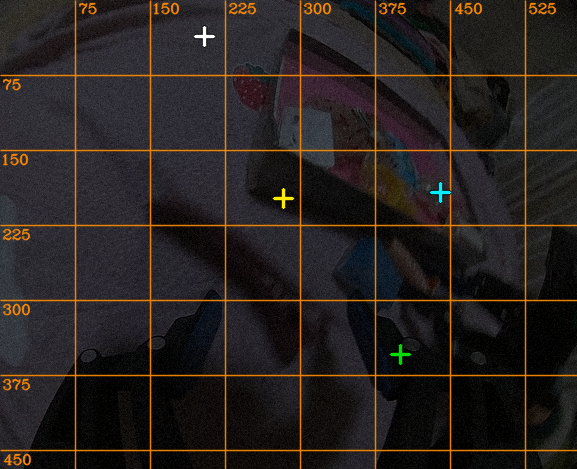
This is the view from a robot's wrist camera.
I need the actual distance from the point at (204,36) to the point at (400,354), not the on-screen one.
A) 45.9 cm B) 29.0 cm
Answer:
B)
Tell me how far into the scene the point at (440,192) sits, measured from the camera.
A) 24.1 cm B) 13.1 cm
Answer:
A)
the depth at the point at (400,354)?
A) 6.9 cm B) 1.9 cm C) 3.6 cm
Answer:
A)
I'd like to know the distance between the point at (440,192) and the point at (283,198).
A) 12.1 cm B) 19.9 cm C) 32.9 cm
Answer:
B)
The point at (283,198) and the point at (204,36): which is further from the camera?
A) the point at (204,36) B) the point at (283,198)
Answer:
A)
